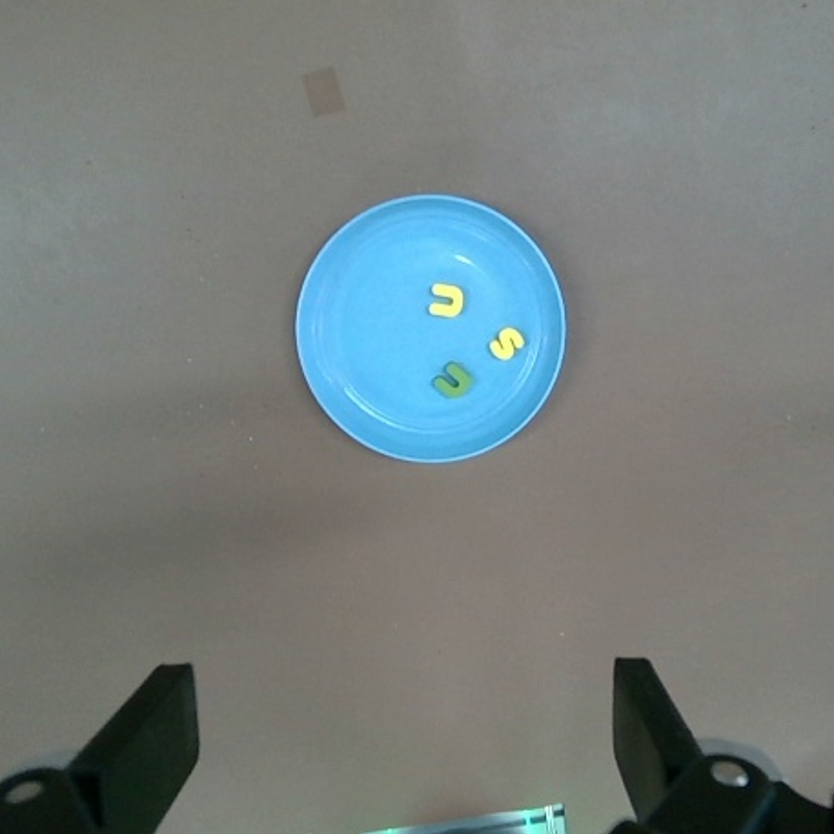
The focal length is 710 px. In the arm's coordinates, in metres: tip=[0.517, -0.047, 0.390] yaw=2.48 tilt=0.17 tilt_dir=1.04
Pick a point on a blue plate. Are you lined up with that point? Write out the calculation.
Blue plate: at (425, 374)
Spot straight below the gripper: (427, 360)
Offset right in the picture ≈ -0.003 m
Offset up in the picture ≈ -0.010 m
Picture right, in the arm's axes = (cos(yaw), sin(yaw)) = (cos(2.48), sin(2.48)) = (-0.789, 0.614)
Picture up, in the arm's axes = (-sin(yaw), cos(yaw)) = (-0.614, -0.789)
Move = offset right × picture right + offset up × picture up = -0.003 × (-0.789, 0.614) + (-0.010) × (-0.614, -0.789) = (0.009, 0.006) m
Target = tip + move = (0.517, -0.047) + (0.009, 0.006) = (0.526, -0.041) m
Length of the move = √(0.009² + 0.006²) = 0.011 m
Lined up (within 0.02 m)? 0.011 < 0.02, so yes
